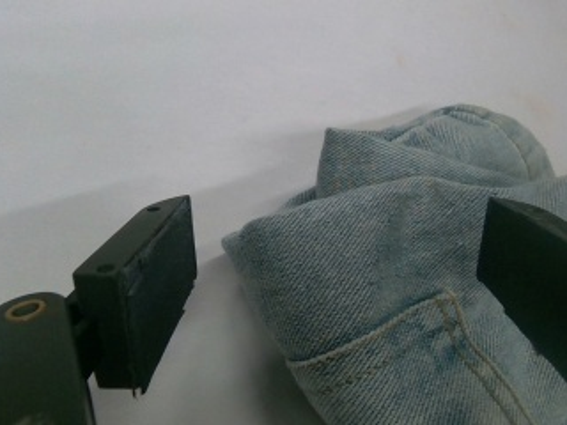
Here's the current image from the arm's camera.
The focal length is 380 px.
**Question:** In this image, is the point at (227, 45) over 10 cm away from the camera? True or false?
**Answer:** true

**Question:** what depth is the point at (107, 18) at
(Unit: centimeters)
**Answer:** 14.6 cm

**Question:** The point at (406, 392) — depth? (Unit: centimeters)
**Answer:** 8.4 cm

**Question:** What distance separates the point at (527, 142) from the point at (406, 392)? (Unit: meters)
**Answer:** 0.133 m

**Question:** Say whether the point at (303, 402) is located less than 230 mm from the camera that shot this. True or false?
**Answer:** true

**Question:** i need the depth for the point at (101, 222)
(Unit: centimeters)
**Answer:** 11.7 cm

